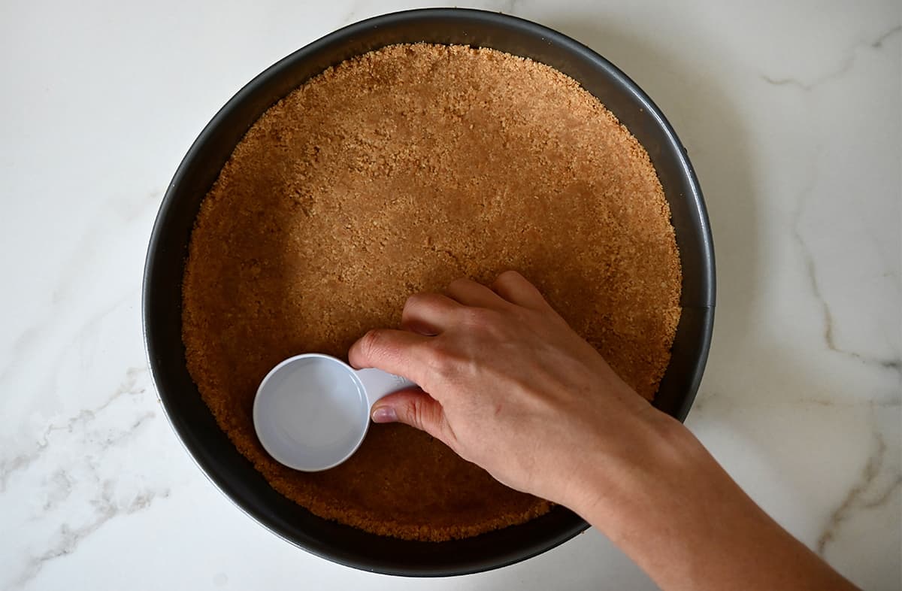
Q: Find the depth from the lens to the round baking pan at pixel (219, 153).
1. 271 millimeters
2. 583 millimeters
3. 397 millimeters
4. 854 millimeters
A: 3
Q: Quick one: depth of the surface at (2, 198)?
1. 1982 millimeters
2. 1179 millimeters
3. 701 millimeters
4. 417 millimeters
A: 4
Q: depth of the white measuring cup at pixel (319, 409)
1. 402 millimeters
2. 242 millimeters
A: 1
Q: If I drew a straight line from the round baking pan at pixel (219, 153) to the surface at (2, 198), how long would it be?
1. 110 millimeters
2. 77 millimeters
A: 1
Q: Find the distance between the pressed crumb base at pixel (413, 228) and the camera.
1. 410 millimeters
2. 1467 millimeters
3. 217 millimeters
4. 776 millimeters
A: 1
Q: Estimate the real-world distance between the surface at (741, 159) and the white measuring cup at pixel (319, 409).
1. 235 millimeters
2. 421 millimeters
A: 1
